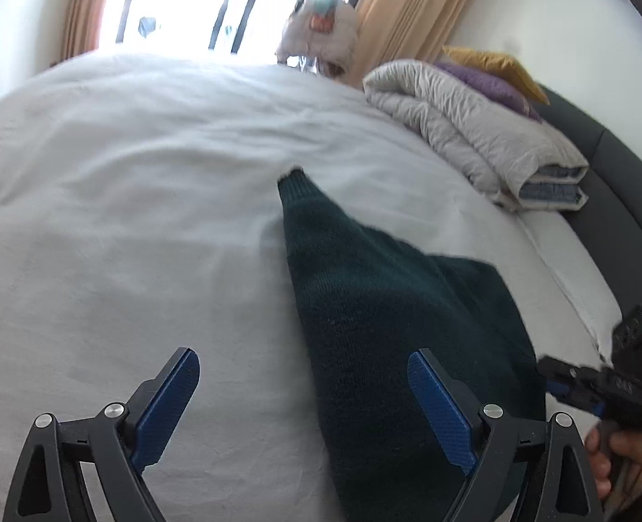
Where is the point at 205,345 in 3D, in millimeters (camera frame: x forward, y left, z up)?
(136, 60, -45)

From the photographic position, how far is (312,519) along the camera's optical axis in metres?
0.093

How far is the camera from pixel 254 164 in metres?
0.289

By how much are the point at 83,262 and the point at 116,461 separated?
0.151 m

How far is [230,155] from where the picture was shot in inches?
11.27

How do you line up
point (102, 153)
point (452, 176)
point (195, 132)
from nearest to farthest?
point (102, 153) → point (195, 132) → point (452, 176)

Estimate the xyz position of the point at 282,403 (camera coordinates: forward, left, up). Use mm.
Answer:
(133, 19, -74)

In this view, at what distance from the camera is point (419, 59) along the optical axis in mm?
1779

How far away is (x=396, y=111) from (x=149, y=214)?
1231mm

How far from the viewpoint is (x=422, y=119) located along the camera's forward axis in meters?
1.023

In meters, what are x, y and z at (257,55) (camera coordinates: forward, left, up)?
(1.740, 0.454, 1.600)

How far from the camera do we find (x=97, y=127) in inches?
9.48

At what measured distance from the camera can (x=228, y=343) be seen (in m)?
0.143

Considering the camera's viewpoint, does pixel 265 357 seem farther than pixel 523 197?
No

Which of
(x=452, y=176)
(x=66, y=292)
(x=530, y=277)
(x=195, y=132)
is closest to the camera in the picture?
(x=66, y=292)

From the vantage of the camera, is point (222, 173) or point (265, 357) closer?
point (265, 357)

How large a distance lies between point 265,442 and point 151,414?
0.076 meters

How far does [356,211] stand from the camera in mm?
295

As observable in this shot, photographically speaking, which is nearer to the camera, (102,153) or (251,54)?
(102,153)

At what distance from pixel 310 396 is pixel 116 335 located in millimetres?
111

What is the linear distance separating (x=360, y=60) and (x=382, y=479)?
7.642 feet

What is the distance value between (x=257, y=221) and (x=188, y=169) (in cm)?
9.4

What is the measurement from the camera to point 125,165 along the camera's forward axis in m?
0.212
